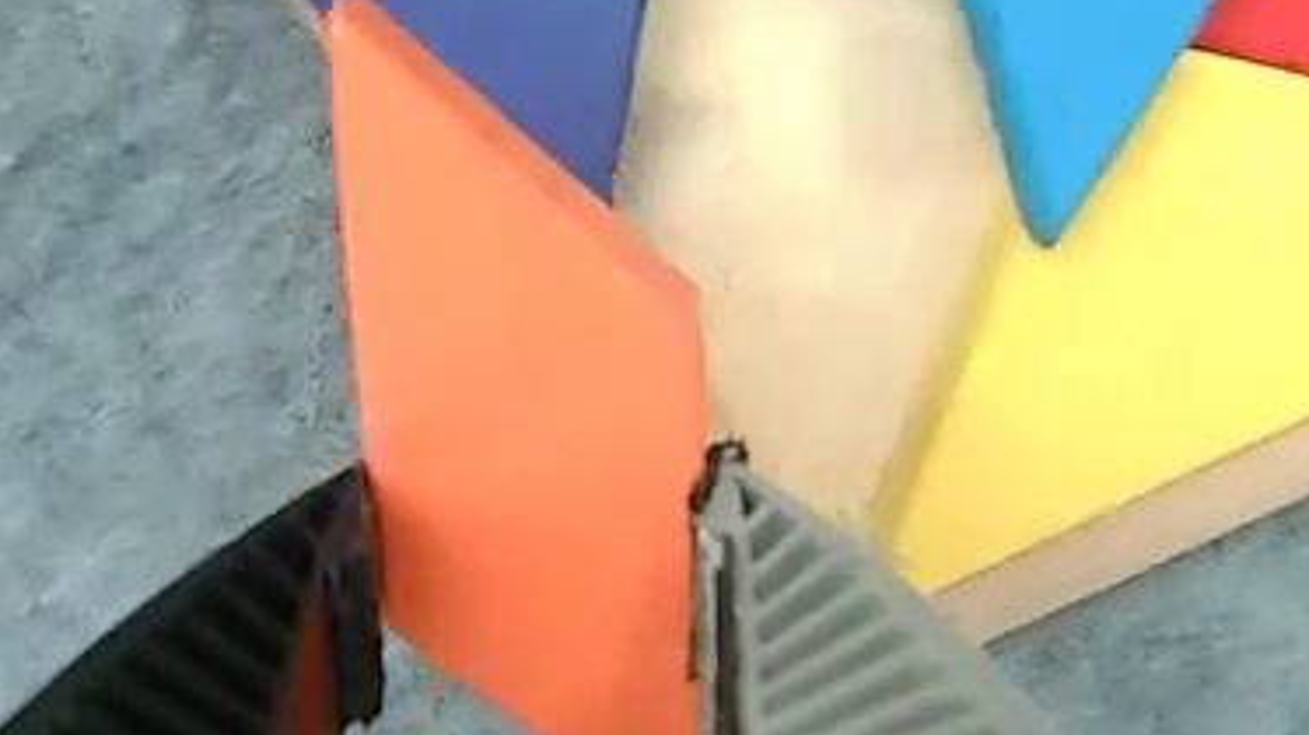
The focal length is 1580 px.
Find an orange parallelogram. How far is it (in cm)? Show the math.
Location: (505, 327)
Opposite edges: (361, 436), (706, 401)
Size in the image = √((706 - 361)² + (436 - 401)²) = 347 px
True size ≈ 3.0 cm
Distance from the camera = focal length × true size / size in the image = 1580 × 3.0 / 347 = 13.7 cm
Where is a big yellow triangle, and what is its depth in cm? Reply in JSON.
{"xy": [1275, 292], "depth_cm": 15.3}
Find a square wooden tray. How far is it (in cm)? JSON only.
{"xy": [1146, 530], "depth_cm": 16.6}
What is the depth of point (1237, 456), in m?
0.16
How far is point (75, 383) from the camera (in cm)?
17.0
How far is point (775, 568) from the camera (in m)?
0.11
